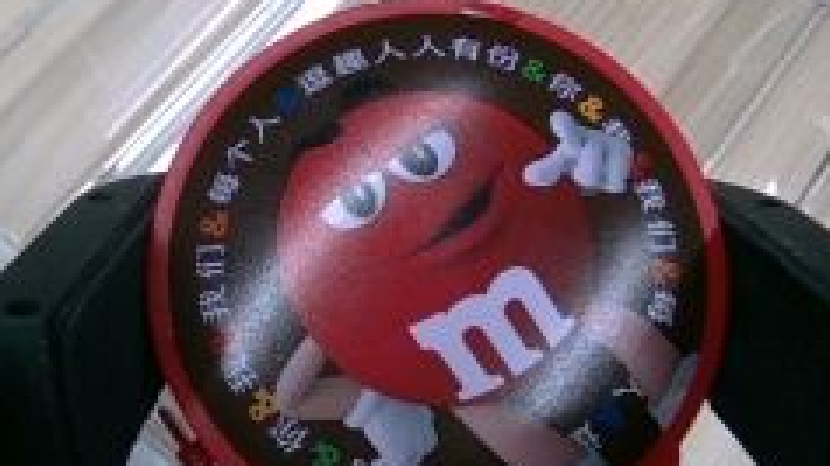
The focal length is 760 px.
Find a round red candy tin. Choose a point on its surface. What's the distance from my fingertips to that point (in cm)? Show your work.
Where the fingertips would meet: at (443, 271), depth ~ 11.2 cm
Round red candy tin: at (439, 257), depth ~ 7.4 cm
Ahead = object depth - fingertip depth = 7.4 - 11.2 = -3.8 cm
Right of the fingertips ~ -0.4 cm
Down from the fingertips ~ -0.4 cm
Total distance = sqrt(ahead**2 + right**2 + down**2) = sqrt((-3.8)**2 + (-0.4)**2 + (-0.4)**2) = 3.8 cm
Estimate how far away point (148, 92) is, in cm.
24.4
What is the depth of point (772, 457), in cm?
8.0
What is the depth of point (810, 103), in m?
0.26
